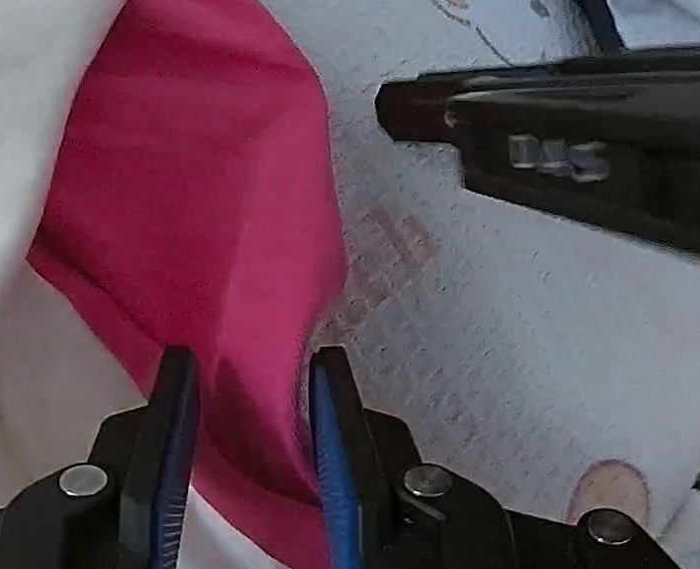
Work out how far the point at (201,556) is from the camera's viewpoint.
[1] 7.1 cm
[2] 4.3 cm
[3] 11.8 cm

3

From the camera, how far is the point at (199,500)?
[1] 7.5 cm
[2] 2.9 cm
[3] 4.7 cm
[4] 12.2 cm

4

Give me the range from the camera to the point at (106,330).
[1] 22.5 cm
[2] 12.4 cm

2

What's the depth of the point at (265,565) in this frame?
[1] 12.1 cm
[2] 23.7 cm

1

